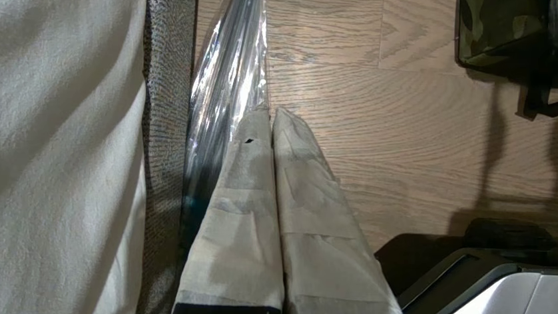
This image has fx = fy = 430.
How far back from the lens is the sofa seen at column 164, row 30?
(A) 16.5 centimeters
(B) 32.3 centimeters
(B) 32.3 centimeters
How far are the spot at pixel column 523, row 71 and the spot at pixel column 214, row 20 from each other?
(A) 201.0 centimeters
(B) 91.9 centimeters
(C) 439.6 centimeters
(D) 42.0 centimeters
(D) 42.0 centimeters
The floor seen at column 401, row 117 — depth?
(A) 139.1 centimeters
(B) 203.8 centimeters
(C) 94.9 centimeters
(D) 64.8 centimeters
(D) 64.8 centimeters
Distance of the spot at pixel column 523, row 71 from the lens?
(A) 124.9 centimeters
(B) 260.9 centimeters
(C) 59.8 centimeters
(C) 59.8 centimeters
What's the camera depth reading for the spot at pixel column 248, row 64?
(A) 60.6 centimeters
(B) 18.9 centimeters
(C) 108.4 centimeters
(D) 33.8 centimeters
(A) 60.6 centimeters
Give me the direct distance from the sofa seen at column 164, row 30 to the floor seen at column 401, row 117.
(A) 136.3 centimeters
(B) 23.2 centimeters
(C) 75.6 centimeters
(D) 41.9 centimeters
(D) 41.9 centimeters
